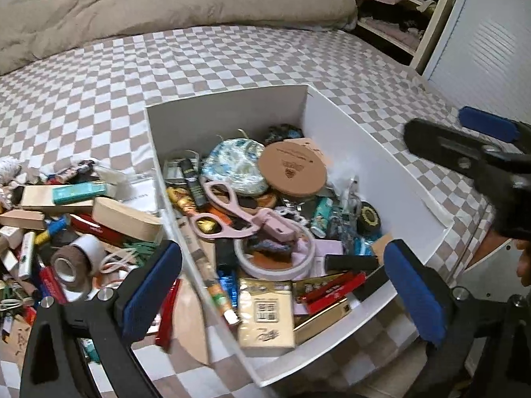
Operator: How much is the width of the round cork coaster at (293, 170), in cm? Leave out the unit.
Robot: 9.5
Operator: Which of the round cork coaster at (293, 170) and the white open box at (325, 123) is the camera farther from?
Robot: white open box
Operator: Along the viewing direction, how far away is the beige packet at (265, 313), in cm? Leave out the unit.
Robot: 20.6
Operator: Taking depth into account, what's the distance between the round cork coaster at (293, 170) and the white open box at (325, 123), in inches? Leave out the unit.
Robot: 4.2
